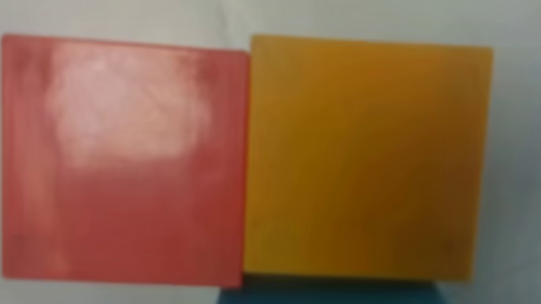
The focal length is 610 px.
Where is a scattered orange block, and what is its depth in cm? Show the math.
Position in the image: (367, 133)
Edge pixels: (363, 277), (372, 43)
Apparent size = √((372 - 363)² + (277 - 43)²) = 234 px
True size ≈ 3.9 cm
Depth = focal length · true size / apparent size = 610 · 3.9 / 234 = 10.2 cm
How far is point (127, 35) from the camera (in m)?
0.13
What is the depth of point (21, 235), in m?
0.10
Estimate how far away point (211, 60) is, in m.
0.10
